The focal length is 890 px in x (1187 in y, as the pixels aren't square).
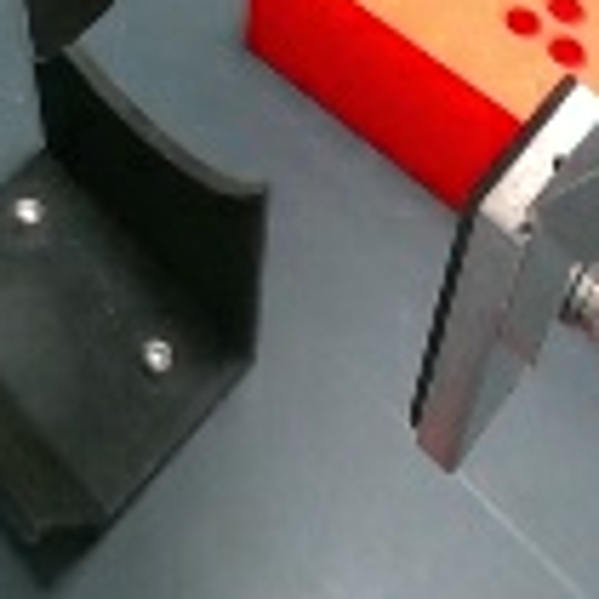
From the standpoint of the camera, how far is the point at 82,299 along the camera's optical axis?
0.341 meters

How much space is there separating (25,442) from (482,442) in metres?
0.167

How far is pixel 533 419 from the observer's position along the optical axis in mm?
345

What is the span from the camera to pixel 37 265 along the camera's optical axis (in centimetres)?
34.6

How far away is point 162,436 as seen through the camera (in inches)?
12.47

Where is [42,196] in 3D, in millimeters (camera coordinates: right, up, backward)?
(-107, 32, -362)

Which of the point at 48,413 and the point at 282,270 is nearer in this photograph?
the point at 48,413

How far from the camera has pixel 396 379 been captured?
0.347 meters

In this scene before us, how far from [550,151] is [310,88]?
0.300m

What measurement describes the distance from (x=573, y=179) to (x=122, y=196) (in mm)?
258

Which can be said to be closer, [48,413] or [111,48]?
[48,413]

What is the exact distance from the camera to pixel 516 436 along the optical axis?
1.117 feet

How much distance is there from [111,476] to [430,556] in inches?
4.47

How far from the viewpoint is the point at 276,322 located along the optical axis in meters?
0.354

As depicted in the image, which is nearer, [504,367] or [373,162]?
[504,367]

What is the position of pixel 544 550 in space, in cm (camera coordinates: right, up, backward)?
(8.5, -6.6, -32.0)

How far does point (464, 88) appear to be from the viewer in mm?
355

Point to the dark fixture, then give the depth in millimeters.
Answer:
(65, 339), 332 millimeters
